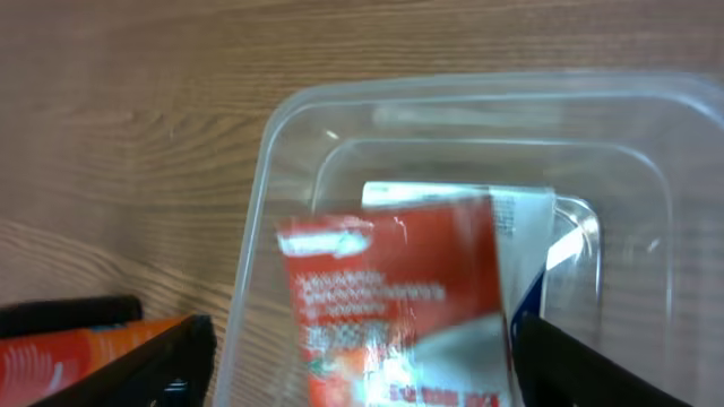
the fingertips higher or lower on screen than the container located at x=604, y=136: lower
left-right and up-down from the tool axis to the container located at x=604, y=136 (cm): right: 11.7 and up: 2.7
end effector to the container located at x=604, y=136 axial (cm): 10.1
